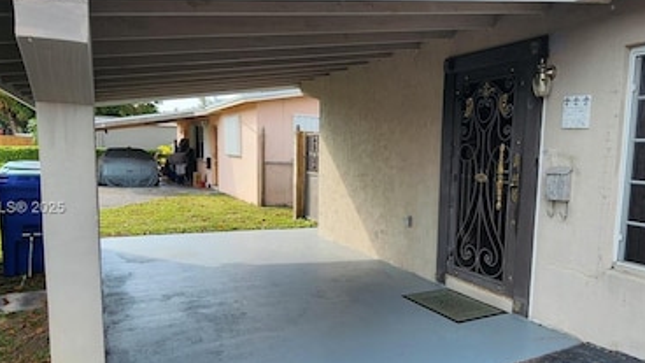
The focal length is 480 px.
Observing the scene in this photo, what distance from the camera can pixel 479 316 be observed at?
437 centimetres

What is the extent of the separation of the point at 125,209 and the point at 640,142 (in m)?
12.0

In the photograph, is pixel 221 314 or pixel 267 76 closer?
pixel 221 314

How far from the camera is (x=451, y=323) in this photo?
4.25m

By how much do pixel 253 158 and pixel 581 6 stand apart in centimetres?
1076

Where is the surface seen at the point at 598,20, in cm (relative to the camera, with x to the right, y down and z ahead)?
(222, -130, 361)

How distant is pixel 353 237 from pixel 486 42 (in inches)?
156

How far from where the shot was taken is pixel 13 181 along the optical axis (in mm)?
6582

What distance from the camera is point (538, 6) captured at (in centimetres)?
395

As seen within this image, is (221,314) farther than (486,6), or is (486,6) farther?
(221,314)

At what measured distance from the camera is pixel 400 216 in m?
6.41

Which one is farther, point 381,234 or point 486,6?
point 381,234

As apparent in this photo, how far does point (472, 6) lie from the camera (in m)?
3.66

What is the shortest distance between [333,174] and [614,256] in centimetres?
547

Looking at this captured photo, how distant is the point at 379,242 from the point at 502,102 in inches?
119

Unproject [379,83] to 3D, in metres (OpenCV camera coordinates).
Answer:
(0.85, -1.39, 6.85)

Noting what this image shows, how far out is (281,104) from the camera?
1339 centimetres

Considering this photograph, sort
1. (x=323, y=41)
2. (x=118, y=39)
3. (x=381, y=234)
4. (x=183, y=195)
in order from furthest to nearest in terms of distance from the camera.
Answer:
1. (x=183, y=195)
2. (x=381, y=234)
3. (x=323, y=41)
4. (x=118, y=39)

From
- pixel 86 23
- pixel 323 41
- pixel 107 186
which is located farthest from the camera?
pixel 107 186

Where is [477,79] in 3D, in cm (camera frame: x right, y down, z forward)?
(165, -107, 490)

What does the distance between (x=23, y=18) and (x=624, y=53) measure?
3.76 m

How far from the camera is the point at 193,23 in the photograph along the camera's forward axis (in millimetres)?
3465

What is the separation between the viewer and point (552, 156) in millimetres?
3970
